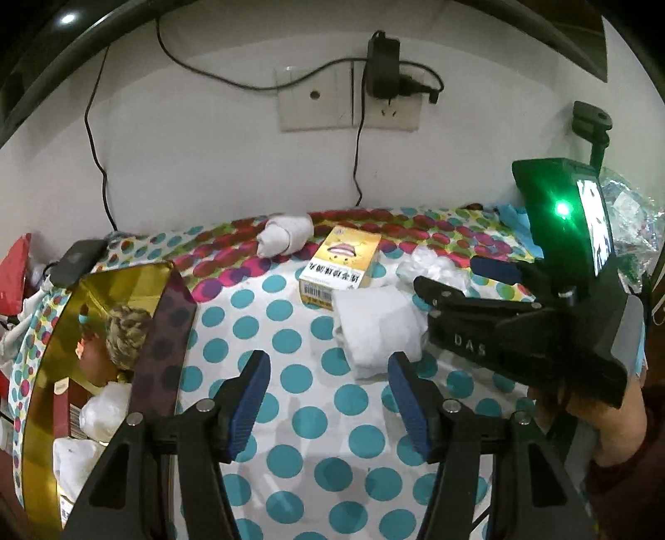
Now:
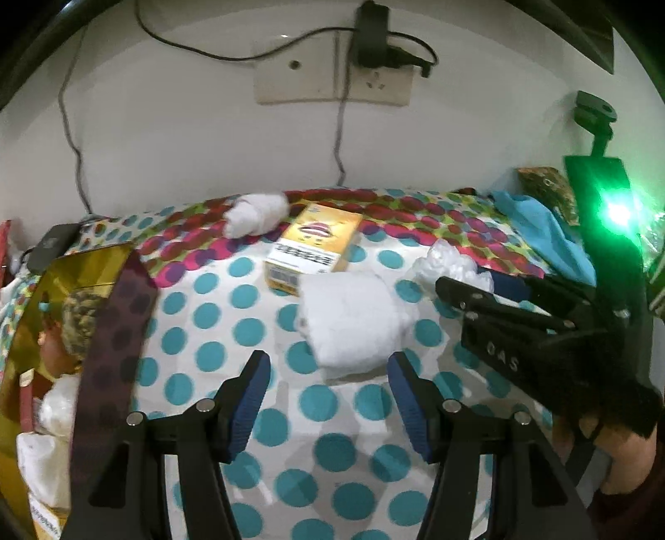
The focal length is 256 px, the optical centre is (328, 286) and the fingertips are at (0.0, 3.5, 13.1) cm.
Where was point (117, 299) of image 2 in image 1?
[158, 312]
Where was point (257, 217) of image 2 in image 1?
[286, 238]
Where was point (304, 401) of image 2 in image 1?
[338, 398]
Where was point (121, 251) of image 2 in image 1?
[154, 268]
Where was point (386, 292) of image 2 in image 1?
[406, 303]
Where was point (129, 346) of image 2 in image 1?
[171, 356]
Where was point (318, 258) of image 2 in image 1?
[346, 275]
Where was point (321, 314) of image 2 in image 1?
[355, 323]
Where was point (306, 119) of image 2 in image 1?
[326, 146]
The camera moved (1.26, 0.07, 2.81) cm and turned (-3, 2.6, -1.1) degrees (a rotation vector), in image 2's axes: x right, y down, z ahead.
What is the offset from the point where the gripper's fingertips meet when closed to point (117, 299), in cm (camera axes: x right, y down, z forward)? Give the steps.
Match in image 1: (158, 312)
Lens distortion: too large to triangulate
Depth ≈ 13.4 cm
Right of the camera ≈ -14.7 cm
Down from the camera ≈ 0.9 cm
Offset = (right, down, depth) - fingertips = (-14.7, 0.9, 13.4) - (0.0, 3.5, 13.1) = (-14.7, -2.6, 0.3) cm
Is that point where the fingertips would close? no
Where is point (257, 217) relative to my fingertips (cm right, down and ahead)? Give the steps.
Match in image 1: (286, 238)
Lens distortion: too large to triangulate
Depth ≈ 22.0 cm
Right of the camera ≈ -6.5 cm
Down from the camera ≈ -6.3 cm
Offset = (right, down, depth) - fingertips = (-6.5, -6.3, 22.0) - (0.0, 3.5, 13.1) = (-6.5, -9.8, 8.9) cm
Is that point where the fingertips would close? no
